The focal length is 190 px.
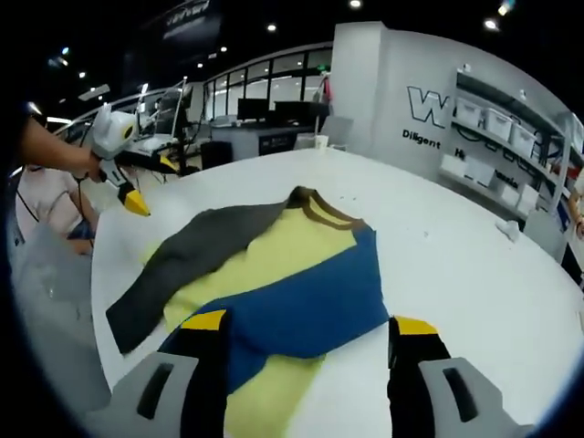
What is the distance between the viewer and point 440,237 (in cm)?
37.2

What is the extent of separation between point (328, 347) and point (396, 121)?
8.810 feet

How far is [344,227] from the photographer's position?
1.188ft

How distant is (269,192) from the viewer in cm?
48.1

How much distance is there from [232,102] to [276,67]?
196.2 cm

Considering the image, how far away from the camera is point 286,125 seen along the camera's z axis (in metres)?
2.326

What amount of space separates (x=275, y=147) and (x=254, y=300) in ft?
7.569

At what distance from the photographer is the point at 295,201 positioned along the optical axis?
40.6cm

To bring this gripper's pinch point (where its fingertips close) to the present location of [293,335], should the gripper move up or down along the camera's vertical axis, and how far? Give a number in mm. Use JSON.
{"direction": "down", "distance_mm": 46}

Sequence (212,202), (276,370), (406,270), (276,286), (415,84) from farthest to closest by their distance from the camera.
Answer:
1. (415,84)
2. (212,202)
3. (406,270)
4. (276,286)
5. (276,370)

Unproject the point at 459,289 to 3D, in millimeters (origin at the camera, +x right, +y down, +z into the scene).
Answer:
(271, 107, 241)

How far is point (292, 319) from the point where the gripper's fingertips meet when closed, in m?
0.069

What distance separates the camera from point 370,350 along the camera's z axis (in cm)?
17.2

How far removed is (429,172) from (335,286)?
250.3cm

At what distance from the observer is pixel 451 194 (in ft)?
2.206

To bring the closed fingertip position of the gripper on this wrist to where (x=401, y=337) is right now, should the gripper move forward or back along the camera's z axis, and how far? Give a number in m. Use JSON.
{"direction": "back", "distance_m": 0.052}

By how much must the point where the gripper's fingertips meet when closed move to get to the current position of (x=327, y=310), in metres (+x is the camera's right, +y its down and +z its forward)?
(0.015, 0.036, 0.070)

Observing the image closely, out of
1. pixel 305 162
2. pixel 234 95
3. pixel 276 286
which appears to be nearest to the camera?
pixel 276 286

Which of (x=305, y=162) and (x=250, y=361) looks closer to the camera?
(x=250, y=361)

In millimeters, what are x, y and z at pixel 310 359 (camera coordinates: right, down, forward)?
(8, 133, 162)

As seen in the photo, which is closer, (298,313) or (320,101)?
(298,313)

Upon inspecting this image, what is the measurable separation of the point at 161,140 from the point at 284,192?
23.43 inches

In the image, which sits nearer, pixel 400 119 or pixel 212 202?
pixel 212 202

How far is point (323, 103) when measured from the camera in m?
2.174

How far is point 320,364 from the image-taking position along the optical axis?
159mm

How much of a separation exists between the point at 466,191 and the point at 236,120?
3205mm

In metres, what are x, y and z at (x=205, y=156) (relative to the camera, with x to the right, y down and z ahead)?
(-1.388, -1.023, 2.378)
